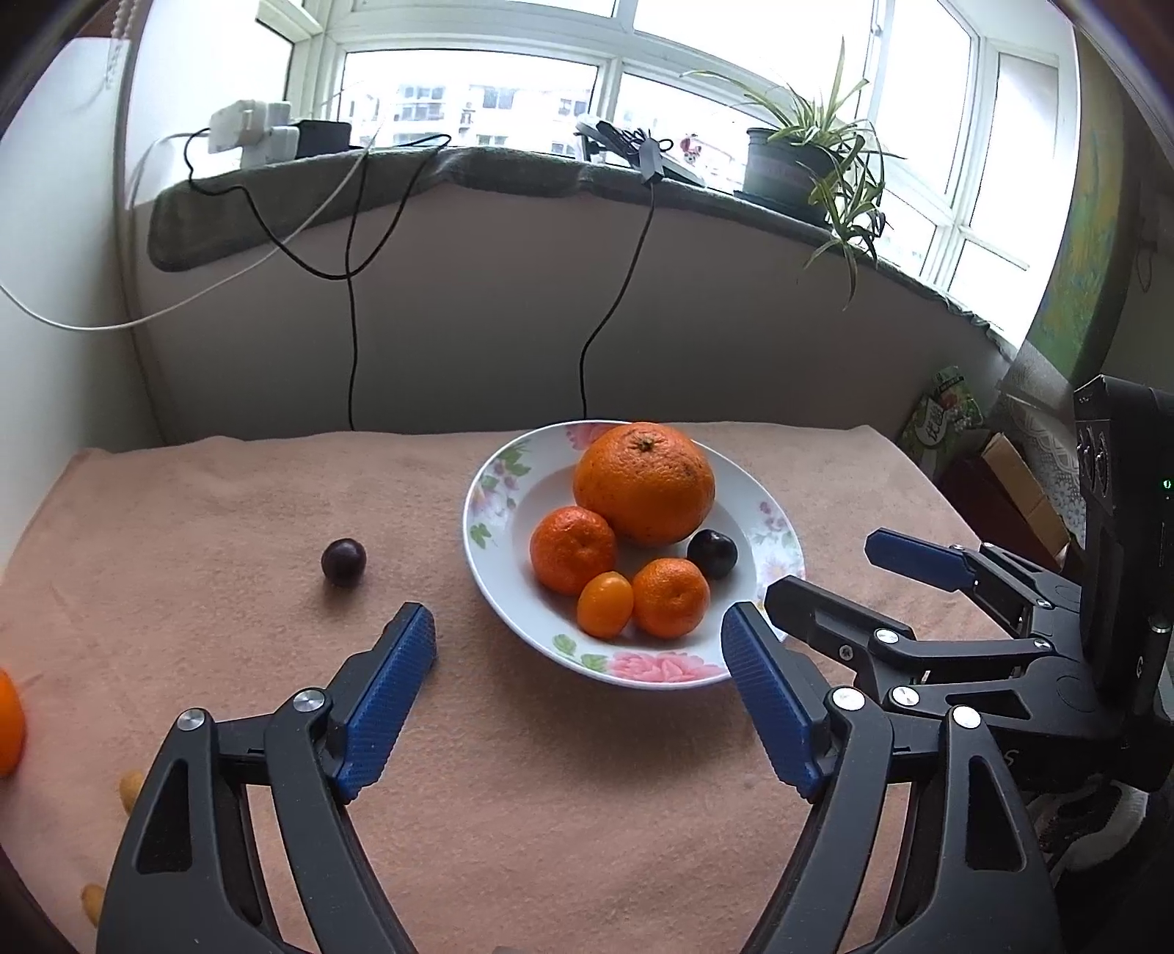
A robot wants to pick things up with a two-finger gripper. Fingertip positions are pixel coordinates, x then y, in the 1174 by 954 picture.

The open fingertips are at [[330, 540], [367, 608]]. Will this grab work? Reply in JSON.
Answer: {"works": true}

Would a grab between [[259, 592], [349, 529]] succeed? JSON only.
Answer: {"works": false, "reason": "misses"}

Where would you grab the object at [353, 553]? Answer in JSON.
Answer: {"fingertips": [[325, 537], [375, 611]]}

